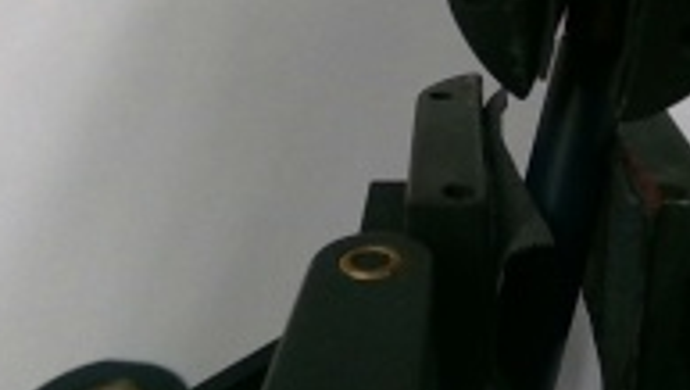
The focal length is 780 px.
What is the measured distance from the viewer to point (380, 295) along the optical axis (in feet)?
0.20

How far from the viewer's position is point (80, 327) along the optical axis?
139 mm

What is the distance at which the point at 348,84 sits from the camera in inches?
5.65

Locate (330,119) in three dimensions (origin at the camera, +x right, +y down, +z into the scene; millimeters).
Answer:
(-2, -14, 142)

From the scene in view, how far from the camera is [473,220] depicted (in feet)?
0.22

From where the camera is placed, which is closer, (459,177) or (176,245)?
(459,177)

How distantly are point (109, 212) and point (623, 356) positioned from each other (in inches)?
3.94

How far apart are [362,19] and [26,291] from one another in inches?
2.98

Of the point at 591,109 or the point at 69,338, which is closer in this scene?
the point at 591,109

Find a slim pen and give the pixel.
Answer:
(566, 159)

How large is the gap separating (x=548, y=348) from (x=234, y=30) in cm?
10.2

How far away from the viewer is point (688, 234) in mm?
63

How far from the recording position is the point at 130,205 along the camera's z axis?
5.69 inches

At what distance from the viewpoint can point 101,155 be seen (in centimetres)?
14.9

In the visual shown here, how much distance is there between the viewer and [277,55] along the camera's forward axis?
0.15 meters

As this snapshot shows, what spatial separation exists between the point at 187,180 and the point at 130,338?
0.091 ft

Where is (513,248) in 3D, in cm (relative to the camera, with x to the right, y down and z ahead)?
(1.5, 0.5, 6.7)
